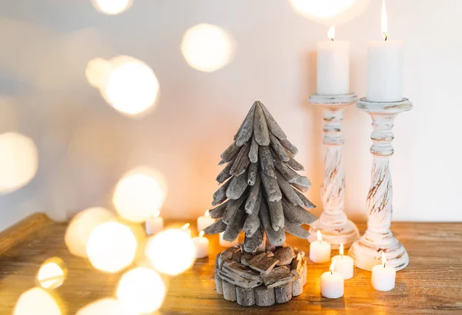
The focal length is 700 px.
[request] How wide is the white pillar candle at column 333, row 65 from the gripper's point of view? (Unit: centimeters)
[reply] I'd put it at 5.7 centimeters.
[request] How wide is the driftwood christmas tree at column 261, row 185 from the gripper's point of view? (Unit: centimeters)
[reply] I'd put it at 14.9 centimeters.
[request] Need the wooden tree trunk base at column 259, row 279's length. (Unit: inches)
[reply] That's around 5.7 inches.
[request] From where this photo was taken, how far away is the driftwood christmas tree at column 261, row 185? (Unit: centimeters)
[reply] Maybe 115.0 centimeters.
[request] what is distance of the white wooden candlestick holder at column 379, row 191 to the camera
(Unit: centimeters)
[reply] Approximately 120.2 centimeters.
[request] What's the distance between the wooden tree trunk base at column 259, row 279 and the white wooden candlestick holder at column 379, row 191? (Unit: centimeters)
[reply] My estimate is 26.8 centimeters.
